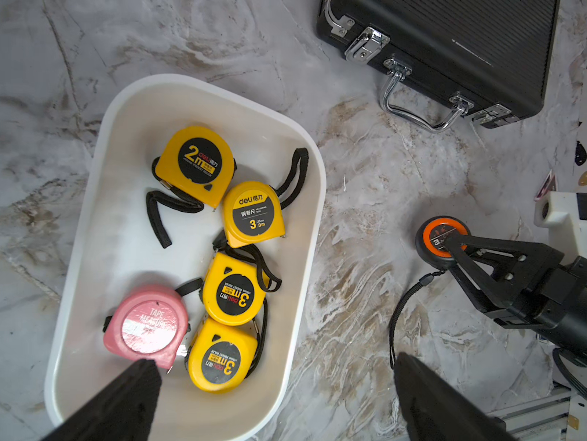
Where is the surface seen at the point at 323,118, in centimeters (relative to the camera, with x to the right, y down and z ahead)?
(3.3, -10.5, 28.3)

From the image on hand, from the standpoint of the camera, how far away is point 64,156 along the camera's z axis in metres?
0.189

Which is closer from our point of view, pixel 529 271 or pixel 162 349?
pixel 162 349

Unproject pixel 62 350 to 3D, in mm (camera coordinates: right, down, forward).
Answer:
(-142, 75, 140)

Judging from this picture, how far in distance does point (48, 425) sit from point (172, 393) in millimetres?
101

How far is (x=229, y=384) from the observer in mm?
217

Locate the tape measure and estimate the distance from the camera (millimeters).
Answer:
(435, 234), 317 millimeters

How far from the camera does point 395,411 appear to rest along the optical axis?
0.335 m

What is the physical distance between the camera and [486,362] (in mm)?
407

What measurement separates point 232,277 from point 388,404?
0.278m

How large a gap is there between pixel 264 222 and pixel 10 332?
21.7cm

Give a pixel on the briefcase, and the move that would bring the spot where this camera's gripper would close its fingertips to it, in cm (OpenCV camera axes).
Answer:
(463, 50), offset (17.9, -21.7, 18.0)

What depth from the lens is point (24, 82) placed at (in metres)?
0.179

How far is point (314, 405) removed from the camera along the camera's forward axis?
0.286 m

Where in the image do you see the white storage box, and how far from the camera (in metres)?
(111, 267), 0.199 metres

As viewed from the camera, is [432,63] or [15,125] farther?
[432,63]

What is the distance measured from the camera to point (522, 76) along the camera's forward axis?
31.2 cm

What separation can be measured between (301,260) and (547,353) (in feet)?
1.821

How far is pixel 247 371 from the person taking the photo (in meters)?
0.226

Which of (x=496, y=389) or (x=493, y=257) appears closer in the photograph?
(x=493, y=257)
